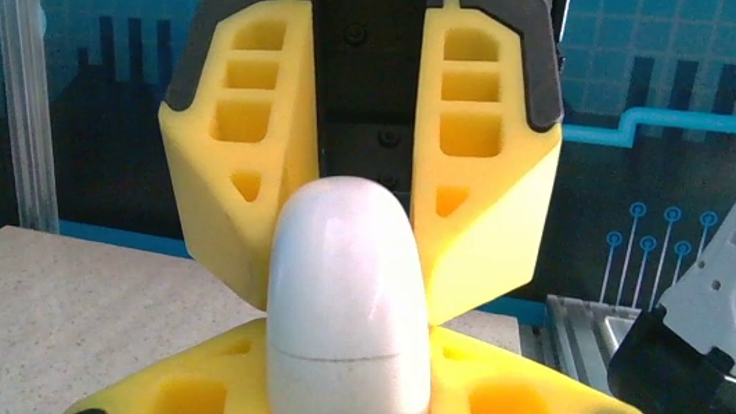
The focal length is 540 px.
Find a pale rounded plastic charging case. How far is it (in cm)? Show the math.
Pixel: (346, 299)
Opposite edges: (267, 333), (428, 333)
Apparent size = 428 − 267 = 161 px
Real size ≈ 1.9 cm
Distance = focal length × real size ÷ apparent size = 540 × 1.9 ÷ 161 = 6.4 cm
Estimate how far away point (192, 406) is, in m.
0.069
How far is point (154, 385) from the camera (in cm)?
6.7
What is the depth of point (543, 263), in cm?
64.9
